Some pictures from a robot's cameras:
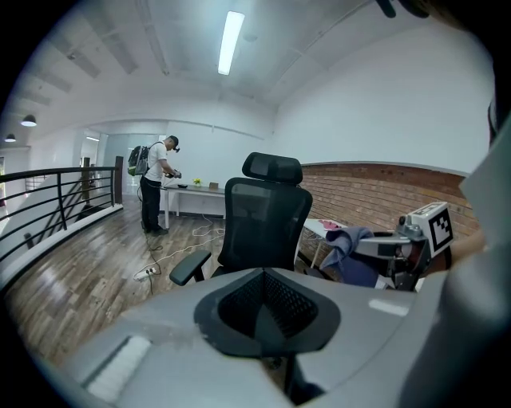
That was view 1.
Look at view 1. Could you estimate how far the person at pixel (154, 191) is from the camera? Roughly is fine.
Approximately 1.4 meters.

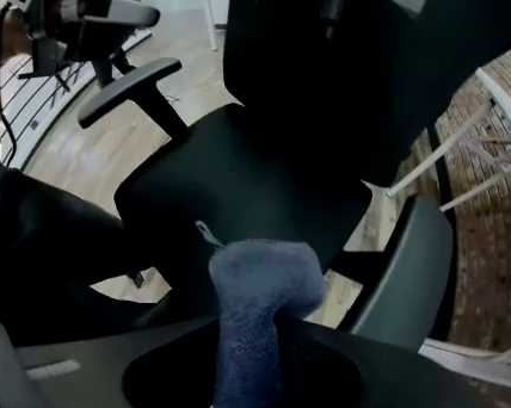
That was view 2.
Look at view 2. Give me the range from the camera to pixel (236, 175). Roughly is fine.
Approximately 0.4 meters.

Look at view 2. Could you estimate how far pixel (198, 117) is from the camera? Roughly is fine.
Approximately 1.2 meters.

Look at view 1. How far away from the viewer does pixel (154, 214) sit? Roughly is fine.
Approximately 1.5 meters.

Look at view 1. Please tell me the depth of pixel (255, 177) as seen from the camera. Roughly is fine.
Approximately 0.7 meters.

